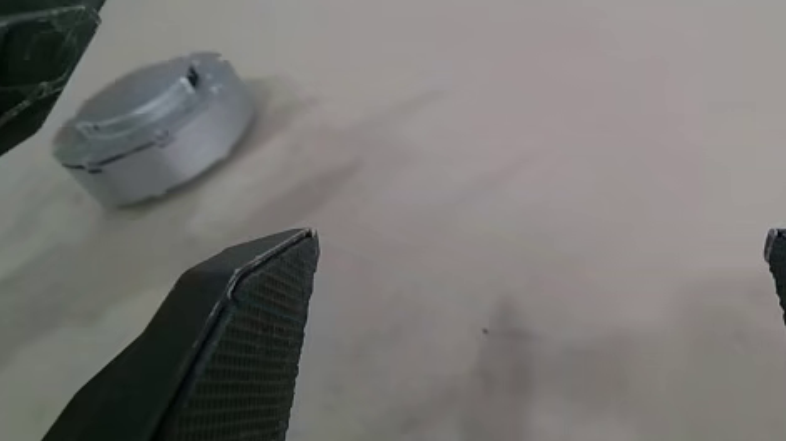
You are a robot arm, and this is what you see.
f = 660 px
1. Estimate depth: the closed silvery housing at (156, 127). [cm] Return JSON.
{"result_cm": 26.3}
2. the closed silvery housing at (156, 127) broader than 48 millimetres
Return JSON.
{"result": true}
